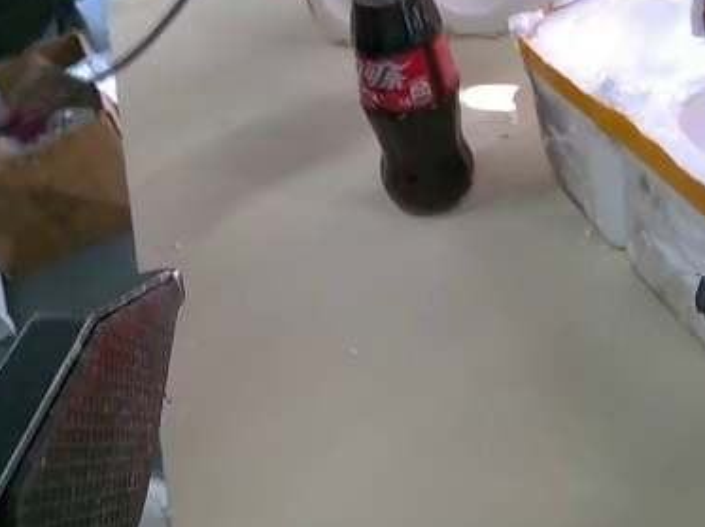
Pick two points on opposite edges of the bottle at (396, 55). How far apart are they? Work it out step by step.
Actual size ≈ 4.9 cm
Edges: (358, 62), (448, 47)
Size in the image = √((448 - 358)² + (62 - 47)²) = 91 px
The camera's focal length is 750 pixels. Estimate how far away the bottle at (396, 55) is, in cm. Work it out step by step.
Depth = focal length × actual size / size in the image = 750 × 4.9 / 91 = 40.4 cm
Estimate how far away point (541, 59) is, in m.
0.36
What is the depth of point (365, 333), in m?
0.40
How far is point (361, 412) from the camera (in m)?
0.36
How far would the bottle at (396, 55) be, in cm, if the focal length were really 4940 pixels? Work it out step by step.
Depth = focal length × actual size / size in the image = 4940 × 4.9 / 91 = 266.0 cm
